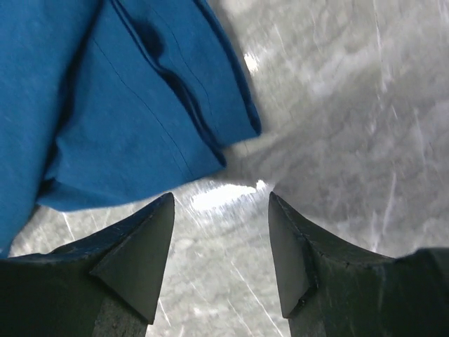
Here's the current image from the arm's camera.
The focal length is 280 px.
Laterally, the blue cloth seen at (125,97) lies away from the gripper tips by 2.2 in to the left.
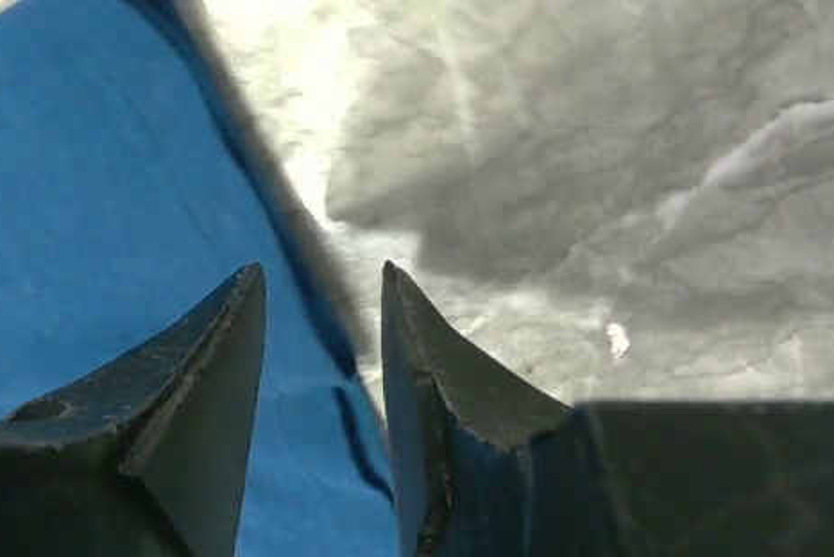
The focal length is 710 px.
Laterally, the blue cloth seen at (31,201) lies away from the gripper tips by 3.2 in to the left.
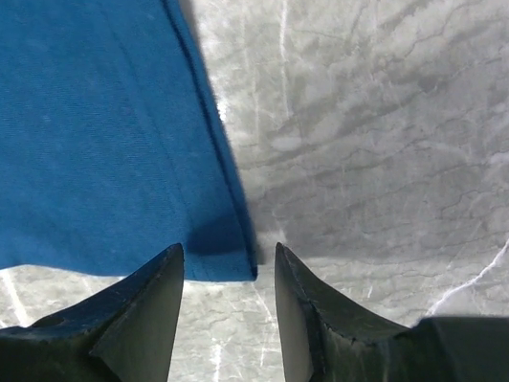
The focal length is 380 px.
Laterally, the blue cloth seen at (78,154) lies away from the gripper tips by 2.3 in to the left.
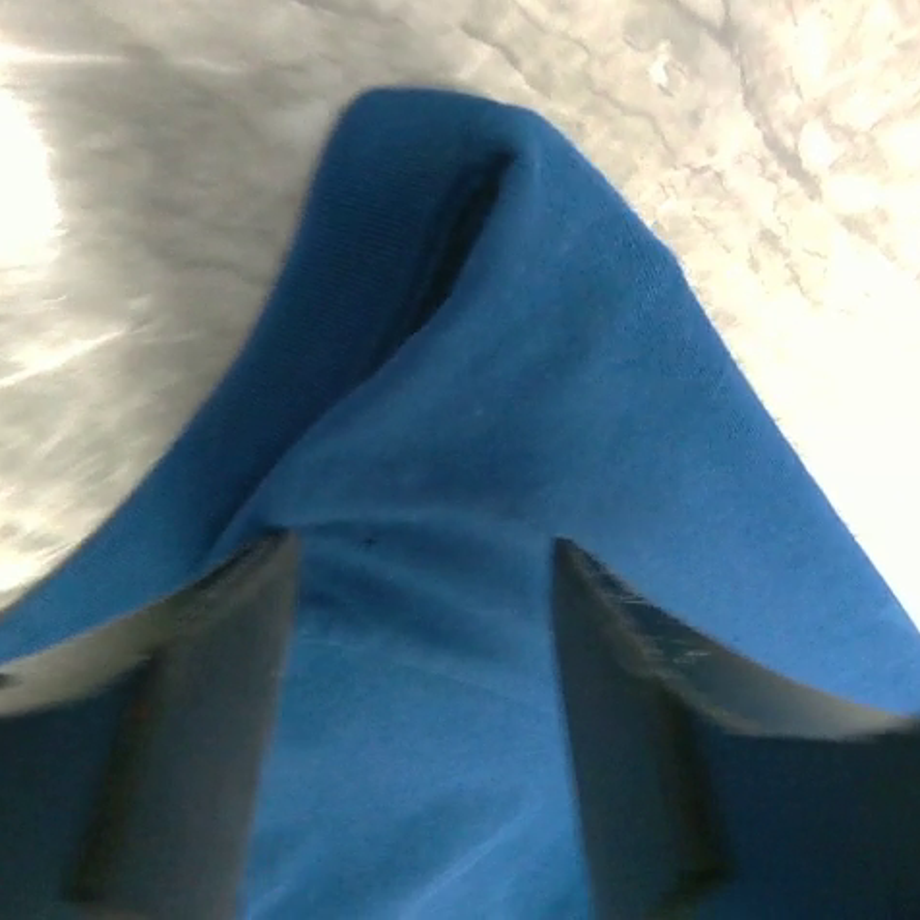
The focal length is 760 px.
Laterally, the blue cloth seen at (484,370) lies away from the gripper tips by 0.5 in to the right.
